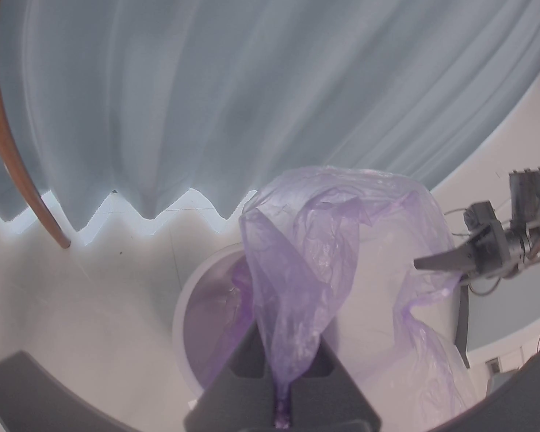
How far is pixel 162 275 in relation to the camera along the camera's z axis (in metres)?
0.396

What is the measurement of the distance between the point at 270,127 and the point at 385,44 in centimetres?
34.3

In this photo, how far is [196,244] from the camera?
0.483 meters

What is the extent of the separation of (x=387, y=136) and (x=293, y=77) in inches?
16.93

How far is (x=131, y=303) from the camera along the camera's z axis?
0.326 metres

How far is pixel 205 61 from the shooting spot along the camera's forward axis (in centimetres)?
24.2

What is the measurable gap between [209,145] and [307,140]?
0.895ft

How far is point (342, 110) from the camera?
0.422 meters

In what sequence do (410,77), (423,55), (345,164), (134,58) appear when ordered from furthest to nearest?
(345,164) → (410,77) → (423,55) → (134,58)

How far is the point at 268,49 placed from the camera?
10.17 inches

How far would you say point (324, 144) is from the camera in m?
0.497

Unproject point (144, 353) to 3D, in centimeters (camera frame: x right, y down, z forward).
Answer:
(-25.0, 27.5, 28.8)

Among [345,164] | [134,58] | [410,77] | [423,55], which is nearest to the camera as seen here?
[134,58]

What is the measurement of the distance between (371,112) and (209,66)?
379mm

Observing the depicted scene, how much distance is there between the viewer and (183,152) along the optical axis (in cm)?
36.9

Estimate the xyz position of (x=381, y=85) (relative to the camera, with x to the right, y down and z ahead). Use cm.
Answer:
(25.9, -30.3, 33.9)

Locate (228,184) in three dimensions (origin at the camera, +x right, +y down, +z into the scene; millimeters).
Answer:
(-107, -81, 478)

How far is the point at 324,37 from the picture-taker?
0.698 ft

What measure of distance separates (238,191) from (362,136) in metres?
0.445

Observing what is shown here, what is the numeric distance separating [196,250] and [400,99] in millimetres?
726

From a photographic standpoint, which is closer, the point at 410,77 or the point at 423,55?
the point at 423,55

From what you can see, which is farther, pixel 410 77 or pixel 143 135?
pixel 410 77
